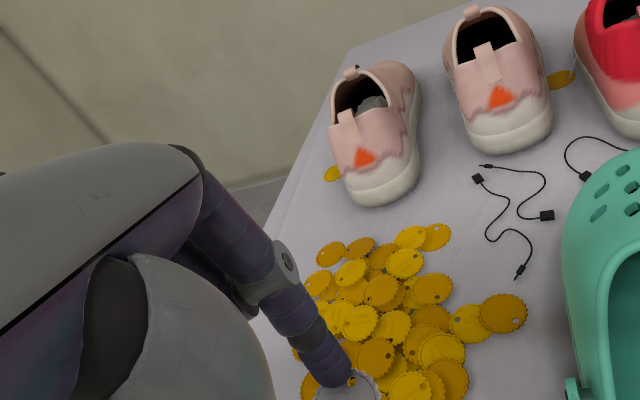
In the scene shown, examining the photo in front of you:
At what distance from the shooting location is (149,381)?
77 mm

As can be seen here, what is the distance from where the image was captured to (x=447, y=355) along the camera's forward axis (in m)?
0.295

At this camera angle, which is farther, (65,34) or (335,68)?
(65,34)

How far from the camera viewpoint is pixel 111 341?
0.242ft

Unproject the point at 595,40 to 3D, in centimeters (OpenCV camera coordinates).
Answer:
(20.0, -11.6, 35.1)

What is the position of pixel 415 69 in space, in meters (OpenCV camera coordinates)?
(0.120, -0.164, 0.608)

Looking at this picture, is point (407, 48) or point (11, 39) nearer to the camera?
point (407, 48)

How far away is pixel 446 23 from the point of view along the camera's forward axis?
2.181 feet

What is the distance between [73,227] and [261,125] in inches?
72.28

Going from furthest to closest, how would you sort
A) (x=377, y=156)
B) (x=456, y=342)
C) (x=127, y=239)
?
(x=377, y=156), (x=456, y=342), (x=127, y=239)

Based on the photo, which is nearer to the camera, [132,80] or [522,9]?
[522,9]

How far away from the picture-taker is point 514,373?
269mm

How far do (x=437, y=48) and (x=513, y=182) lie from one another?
0.993 feet

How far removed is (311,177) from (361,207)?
104mm

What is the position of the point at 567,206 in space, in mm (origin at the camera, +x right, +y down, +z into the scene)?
(172, 5, 336)

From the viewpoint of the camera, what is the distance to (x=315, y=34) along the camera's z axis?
1550 millimetres

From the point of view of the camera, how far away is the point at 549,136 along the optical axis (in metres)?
0.397

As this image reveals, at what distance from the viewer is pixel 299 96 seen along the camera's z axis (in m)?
1.735

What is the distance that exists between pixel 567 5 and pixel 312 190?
35.1 centimetres

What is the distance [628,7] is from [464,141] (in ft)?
0.630

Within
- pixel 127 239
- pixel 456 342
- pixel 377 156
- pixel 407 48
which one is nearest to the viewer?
pixel 127 239

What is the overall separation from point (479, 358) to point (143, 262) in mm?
251

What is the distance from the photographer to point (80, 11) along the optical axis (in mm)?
1736
